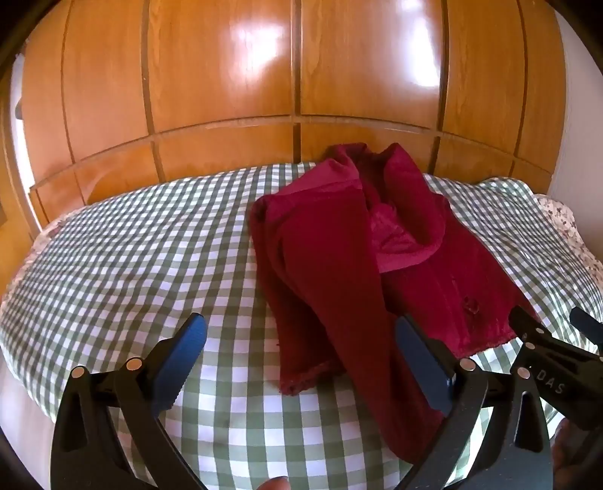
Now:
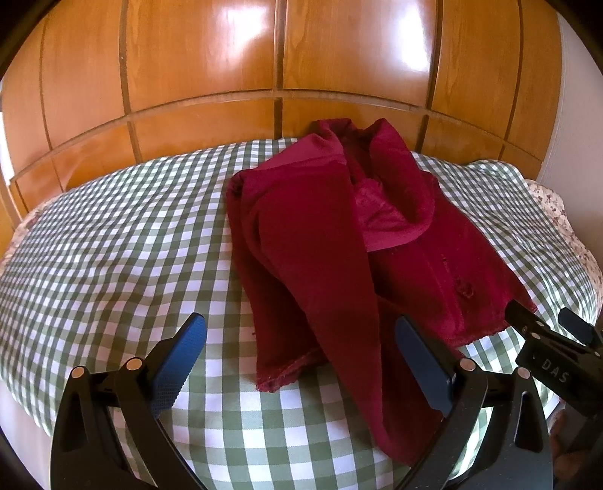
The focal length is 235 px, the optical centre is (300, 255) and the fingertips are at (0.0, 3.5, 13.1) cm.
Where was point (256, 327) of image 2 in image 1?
[279, 339]
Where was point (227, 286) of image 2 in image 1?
[253, 302]
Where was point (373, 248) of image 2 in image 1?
[386, 269]
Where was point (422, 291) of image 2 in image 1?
[428, 306]
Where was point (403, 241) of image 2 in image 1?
[414, 262]
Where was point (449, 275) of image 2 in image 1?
[457, 293]
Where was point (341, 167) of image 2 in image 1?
[357, 192]
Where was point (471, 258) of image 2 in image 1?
[478, 276]
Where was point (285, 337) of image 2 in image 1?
[305, 346]
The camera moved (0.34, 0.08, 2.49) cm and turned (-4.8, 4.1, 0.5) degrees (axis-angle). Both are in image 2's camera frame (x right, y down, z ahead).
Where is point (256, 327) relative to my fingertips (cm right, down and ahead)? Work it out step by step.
Match in image 1: (279, 339)
Lens distortion: small
Corrected for the turn = (279, 339) rotated by (4.8, -4.1, -0.5) degrees = (263, 318)
Parallax in y = 318 - 327 = -9 px, too small to triangulate
Estimated depth ≈ 17.8 cm
Right of the camera ≈ -3.6 cm
Down from the camera ≈ 5.8 cm
Offset = (right, down, depth) - fingertips = (-3.6, 5.8, 17.8) - (0.0, 3.5, 13.1) = (-3.6, 2.3, 4.7) cm
Between the fingers? no
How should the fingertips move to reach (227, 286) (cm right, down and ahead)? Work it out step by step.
Match in image 1: (253, 302)
Lens distortion: small
Corrected for the turn = (253, 302) rotated by (4.8, -4.1, -0.5) degrees = (236, 283)
Parallax in x = 236 - 227 = 9 px, too small to triangulate
Estimated depth ≈ 22.4 cm
Right of the camera ≈ -7.3 cm
Down from the camera ≈ 3.1 cm
Offset = (right, down, depth) - fingertips = (-7.3, 3.1, 22.4) - (0.0, 3.5, 13.1) = (-7.3, -0.4, 9.3) cm
Between the fingers? no
